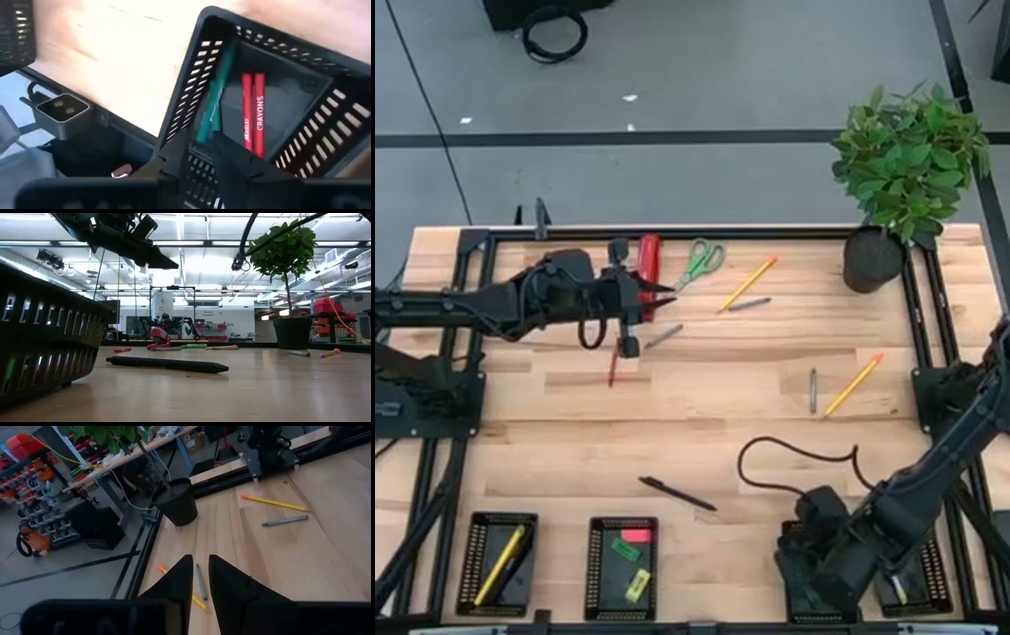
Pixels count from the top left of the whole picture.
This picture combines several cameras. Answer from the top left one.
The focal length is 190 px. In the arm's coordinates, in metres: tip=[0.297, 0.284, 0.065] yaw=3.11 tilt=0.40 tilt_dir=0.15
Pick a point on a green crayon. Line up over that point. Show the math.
Green crayon: pixel (214, 104)
Where the gripper would land: (227, 94)
Offset right in the image ≈ -0.009 m
Offset up in the image ≈ -0.008 m
Image right, in the arm's axes = (cos(yaw), sin(yaw)) = (cos(3.11), sin(3.11)) = (-1.000, 0.032)
Image up, in the arm's axes = (-sin(yaw), cos(yaw)) = (-0.032, -1.000)
Move = offset right × image right + offset up × image up = -0.009 × (-1.000, 0.032) + (-0.008) × (-0.032, -1.000) = (0.009, 0.008) m
Target = tip + move = (0.297, 0.284) + (0.009, 0.008) = (0.306, 0.292) m
Length of the move = √(0.009² + 0.008²) = 0.012 m
Lined up before moving (within 0.02 m)? 0.012 < 0.02, so yes
